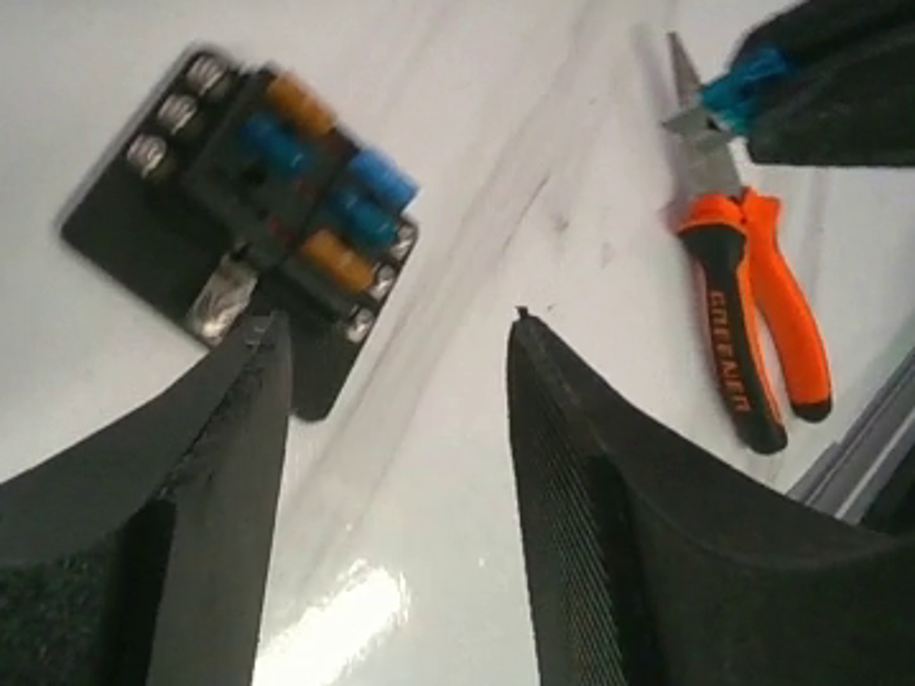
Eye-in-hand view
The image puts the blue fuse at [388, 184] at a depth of 10.6 inches.
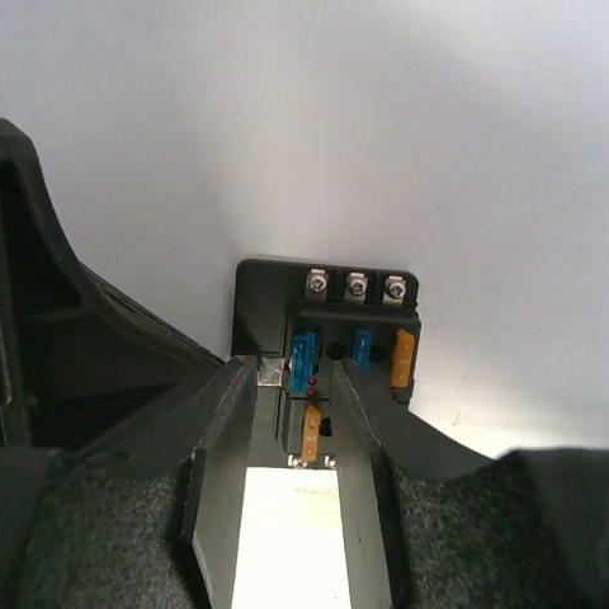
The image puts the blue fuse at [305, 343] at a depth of 7.1 inches.
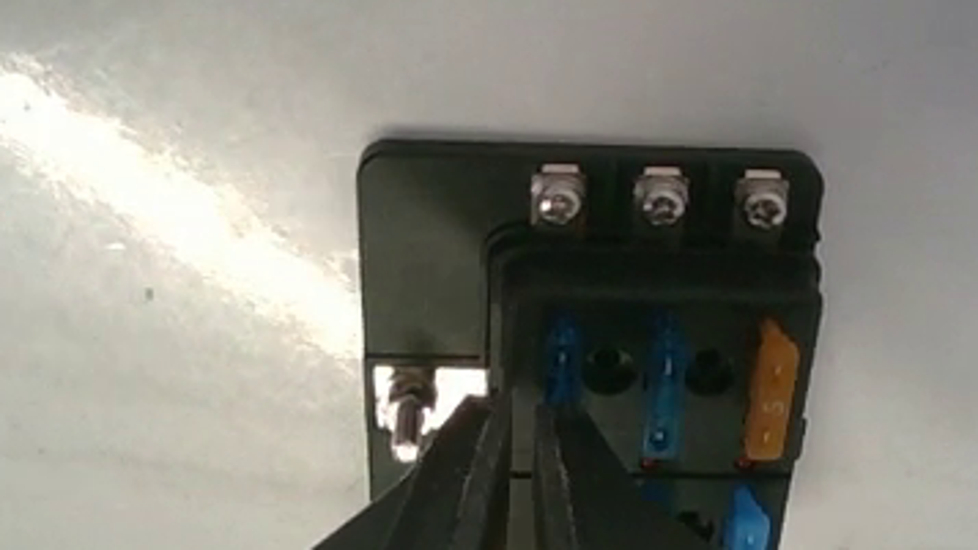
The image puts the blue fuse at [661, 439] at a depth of 6.5 inches.
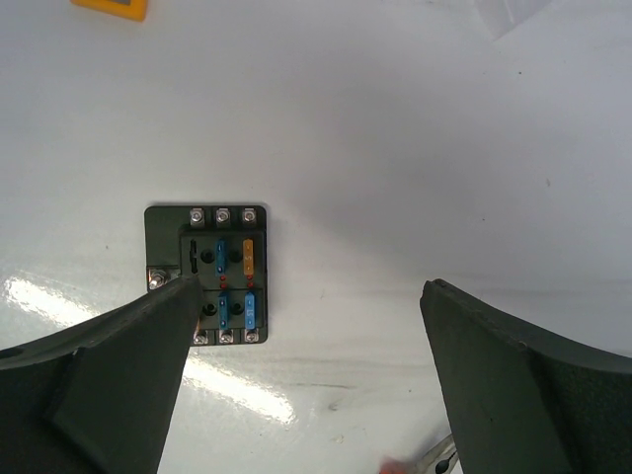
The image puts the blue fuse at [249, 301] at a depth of 8.4 inches.
